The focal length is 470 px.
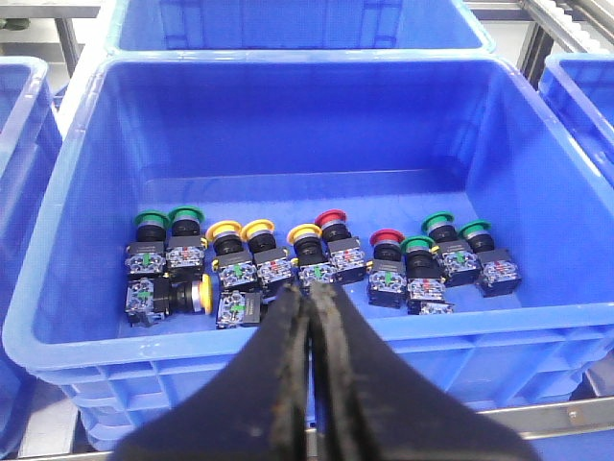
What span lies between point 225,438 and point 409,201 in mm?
540

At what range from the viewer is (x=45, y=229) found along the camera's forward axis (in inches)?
12.36

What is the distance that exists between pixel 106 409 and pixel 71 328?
59mm

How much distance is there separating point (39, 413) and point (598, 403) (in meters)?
0.458

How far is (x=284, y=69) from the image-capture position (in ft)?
1.588

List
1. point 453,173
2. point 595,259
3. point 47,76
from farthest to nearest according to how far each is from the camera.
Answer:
1. point 453,173
2. point 47,76
3. point 595,259

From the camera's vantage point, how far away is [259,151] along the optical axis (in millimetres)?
557

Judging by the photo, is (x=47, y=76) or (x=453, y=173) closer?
(x=47, y=76)

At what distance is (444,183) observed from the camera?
23.73 inches

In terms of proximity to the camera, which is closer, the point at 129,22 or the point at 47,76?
the point at 47,76

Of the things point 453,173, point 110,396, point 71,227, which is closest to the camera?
point 110,396

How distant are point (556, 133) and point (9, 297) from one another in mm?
479

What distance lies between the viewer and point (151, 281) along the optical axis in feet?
1.438

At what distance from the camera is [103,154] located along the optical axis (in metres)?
0.421

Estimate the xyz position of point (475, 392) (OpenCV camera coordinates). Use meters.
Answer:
(0.135, 0.146, 0.383)

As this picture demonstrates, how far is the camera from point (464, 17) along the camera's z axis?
1.932ft

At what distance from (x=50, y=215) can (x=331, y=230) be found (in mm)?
269

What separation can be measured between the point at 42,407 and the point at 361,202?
1.226 feet

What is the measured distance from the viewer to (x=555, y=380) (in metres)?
0.372

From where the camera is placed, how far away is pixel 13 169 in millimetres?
368

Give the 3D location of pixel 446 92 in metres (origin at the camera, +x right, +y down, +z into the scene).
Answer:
(0.156, -0.132, 0.533)

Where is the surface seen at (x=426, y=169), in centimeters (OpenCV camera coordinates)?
(15.4, -5.4, 61.6)

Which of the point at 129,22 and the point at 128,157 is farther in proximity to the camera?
the point at 129,22
